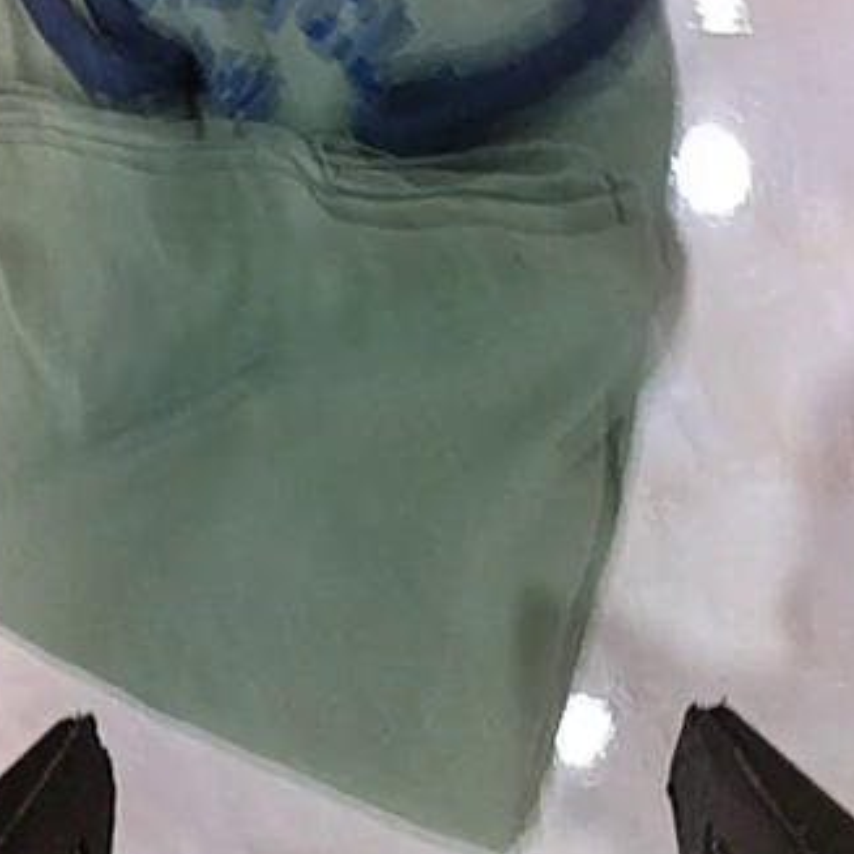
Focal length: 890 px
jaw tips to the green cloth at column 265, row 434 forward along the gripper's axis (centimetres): 16.1
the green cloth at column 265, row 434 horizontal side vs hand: left
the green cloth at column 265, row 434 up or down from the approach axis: down
